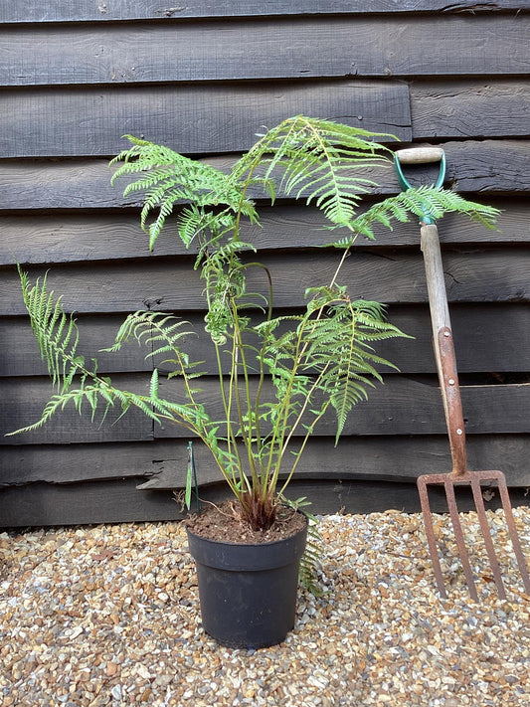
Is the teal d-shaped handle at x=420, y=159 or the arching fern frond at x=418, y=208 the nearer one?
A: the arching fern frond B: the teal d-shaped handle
A
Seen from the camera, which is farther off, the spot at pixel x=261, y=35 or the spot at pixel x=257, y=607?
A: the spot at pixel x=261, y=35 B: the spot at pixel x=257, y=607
A
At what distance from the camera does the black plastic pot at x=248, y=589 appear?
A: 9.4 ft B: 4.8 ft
B
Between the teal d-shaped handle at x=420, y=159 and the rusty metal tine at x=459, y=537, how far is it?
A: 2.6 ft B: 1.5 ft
A
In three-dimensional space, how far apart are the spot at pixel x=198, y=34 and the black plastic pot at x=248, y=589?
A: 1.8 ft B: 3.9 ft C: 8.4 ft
B
